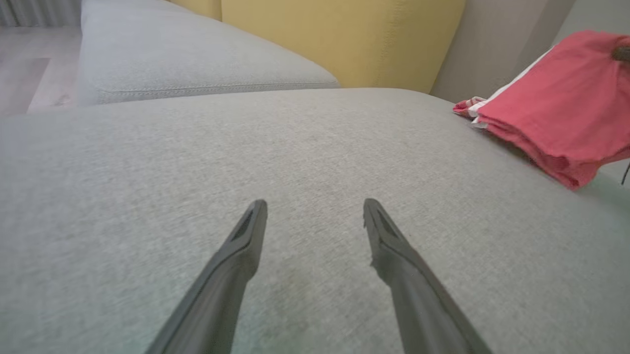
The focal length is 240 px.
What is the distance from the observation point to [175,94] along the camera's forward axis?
41.8 centimetres

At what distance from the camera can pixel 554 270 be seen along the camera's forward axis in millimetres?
151

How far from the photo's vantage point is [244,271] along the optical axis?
78mm

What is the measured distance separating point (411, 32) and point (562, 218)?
56.2cm

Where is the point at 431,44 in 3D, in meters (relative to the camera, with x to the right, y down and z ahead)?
(0.322, -0.367, 0.678)

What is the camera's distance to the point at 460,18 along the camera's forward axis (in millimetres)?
690

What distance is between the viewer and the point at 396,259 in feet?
0.244

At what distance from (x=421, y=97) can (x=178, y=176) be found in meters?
0.447

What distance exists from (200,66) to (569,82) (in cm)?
55.5

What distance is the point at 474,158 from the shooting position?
253 millimetres

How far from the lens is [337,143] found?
0.707ft

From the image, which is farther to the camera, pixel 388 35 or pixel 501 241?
pixel 388 35

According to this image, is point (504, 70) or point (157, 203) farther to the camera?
point (504, 70)

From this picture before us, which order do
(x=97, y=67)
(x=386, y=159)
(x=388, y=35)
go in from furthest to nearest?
(x=388, y=35) → (x=97, y=67) → (x=386, y=159)

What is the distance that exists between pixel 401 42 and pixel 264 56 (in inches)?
13.24

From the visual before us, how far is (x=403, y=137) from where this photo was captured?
10.13 inches

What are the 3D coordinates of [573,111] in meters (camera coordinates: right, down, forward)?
(0.282, -0.073, 0.256)

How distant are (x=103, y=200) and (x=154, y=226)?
35 millimetres

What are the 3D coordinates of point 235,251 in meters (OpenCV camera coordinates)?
(-0.025, 0.024, 0.076)

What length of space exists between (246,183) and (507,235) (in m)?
0.180

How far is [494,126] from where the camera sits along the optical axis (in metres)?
0.315

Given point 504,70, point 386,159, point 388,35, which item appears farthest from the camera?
point 504,70
